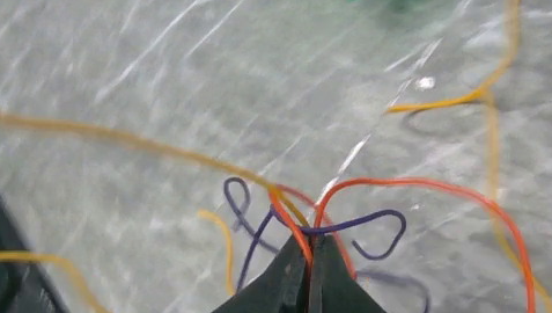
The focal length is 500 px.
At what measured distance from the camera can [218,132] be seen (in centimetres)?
30.8

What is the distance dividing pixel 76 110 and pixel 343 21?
0.221 meters

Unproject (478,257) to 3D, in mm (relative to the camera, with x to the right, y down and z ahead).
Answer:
(88, 44, 208)

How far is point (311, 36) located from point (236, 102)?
0.194ft

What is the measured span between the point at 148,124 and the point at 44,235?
4.80 inches

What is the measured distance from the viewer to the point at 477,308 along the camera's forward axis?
0.669 ft

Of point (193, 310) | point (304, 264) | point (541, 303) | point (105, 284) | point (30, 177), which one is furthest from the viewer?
point (30, 177)

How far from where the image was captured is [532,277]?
0.194 m

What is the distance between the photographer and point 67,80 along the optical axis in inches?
15.97

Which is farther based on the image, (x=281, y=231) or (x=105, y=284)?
(x=105, y=284)

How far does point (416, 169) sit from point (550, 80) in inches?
2.77

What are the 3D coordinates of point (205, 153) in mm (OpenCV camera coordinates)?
(-42, -1, 310)

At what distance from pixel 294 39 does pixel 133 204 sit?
0.489ft

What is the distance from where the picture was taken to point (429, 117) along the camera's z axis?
23.5cm

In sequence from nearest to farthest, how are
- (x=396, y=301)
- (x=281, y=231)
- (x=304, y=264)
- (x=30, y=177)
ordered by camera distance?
1. (x=304, y=264)
2. (x=396, y=301)
3. (x=281, y=231)
4. (x=30, y=177)

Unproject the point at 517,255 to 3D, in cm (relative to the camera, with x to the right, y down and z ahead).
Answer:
(10.2, 4.2, 19.9)

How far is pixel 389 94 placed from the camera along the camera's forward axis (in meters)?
0.250

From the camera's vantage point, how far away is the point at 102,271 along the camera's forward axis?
34.0cm

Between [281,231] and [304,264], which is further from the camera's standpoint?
[281,231]

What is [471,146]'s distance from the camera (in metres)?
0.220

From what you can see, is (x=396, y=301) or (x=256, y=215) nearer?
(x=396, y=301)

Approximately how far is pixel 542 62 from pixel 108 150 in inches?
10.98

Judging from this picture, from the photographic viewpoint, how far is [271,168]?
0.920 ft
